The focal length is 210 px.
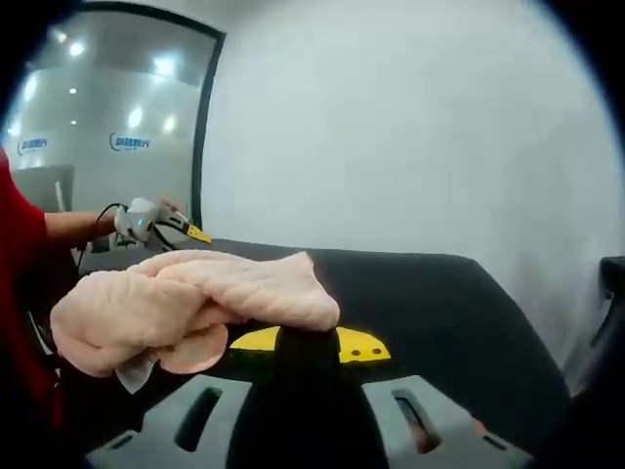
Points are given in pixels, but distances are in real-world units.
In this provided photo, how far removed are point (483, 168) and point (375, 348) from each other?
1.935 feet

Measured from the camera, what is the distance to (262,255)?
56.9 cm

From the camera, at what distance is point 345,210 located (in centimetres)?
64.6

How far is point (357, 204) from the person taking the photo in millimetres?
622

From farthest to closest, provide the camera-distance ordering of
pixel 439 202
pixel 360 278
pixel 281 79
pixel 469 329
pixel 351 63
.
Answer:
pixel 281 79 → pixel 351 63 → pixel 439 202 → pixel 360 278 → pixel 469 329

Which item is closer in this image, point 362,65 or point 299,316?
point 299,316

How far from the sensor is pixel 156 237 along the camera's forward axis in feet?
1.09

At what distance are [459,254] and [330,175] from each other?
47.0 cm

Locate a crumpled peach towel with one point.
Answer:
(185, 298)

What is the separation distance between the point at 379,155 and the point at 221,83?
1097mm

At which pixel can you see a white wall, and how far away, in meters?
(392, 128), 0.529 meters

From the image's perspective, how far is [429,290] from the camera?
259mm

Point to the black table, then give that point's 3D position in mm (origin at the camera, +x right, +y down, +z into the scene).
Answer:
(430, 294), at (166, 85, 246)

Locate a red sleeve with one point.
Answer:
[19,253]

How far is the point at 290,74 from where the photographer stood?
684 millimetres

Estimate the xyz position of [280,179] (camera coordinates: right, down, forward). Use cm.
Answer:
(-11.7, -20.8, 76.4)

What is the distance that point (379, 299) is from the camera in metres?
0.24

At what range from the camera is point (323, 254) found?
569 millimetres

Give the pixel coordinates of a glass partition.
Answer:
(107, 117)

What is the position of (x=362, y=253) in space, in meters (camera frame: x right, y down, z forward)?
(0.144, 0.055, 0.570)

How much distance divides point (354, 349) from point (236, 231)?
925 millimetres

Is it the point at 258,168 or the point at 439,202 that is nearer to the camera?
the point at 439,202
